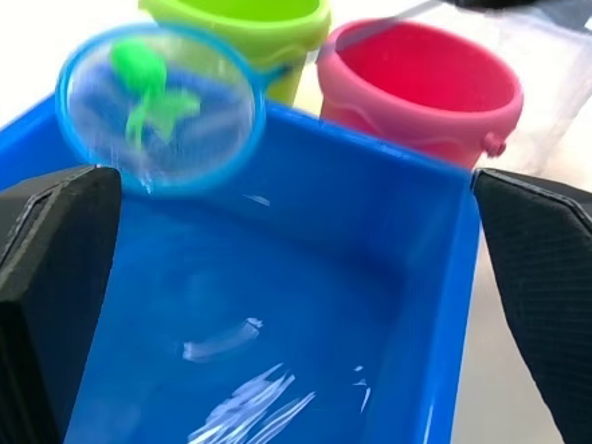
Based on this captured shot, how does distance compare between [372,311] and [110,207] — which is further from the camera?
[372,311]

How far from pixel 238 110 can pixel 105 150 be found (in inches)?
1.96

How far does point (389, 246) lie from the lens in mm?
258

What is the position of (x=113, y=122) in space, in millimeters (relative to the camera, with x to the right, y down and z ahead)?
(-63, -34, 178)

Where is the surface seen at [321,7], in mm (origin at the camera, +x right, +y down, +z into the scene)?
(14, -123, 298)

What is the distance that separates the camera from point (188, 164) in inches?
7.19

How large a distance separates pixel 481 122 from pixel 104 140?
6.58 inches

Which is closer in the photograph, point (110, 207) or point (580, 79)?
point (110, 207)

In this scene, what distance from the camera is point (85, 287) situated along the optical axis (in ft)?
0.252

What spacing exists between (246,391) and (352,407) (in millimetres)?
43

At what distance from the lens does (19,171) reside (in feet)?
0.677

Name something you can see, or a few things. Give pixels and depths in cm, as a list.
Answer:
- green toy fish (146, 89): 18.4 cm

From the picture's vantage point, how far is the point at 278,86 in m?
0.301

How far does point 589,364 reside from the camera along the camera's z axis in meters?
0.069

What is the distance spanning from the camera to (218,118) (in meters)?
0.191

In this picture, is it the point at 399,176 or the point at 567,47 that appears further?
the point at 567,47

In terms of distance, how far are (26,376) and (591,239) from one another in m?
0.072

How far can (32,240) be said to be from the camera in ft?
0.206
